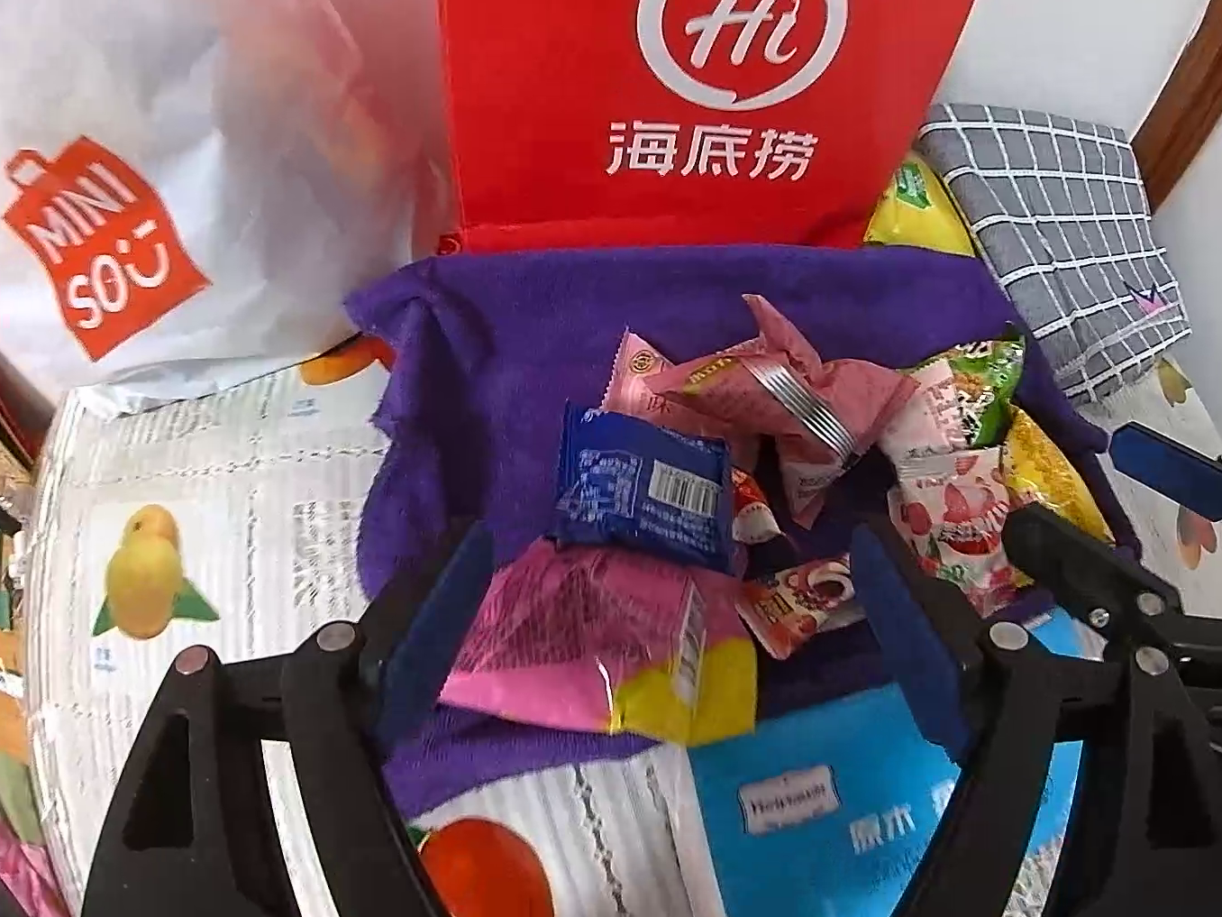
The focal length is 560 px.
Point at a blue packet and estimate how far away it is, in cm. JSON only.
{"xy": [637, 485], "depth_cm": 15.9}
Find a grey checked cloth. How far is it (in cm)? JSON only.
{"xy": [1048, 192], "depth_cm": 35.3}
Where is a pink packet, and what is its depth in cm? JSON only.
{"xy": [848, 396], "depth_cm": 20.7}
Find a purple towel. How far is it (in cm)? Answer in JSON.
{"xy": [497, 339], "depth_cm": 25.4}
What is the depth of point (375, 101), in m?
0.200
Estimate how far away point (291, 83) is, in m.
0.143
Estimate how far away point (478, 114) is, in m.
0.190
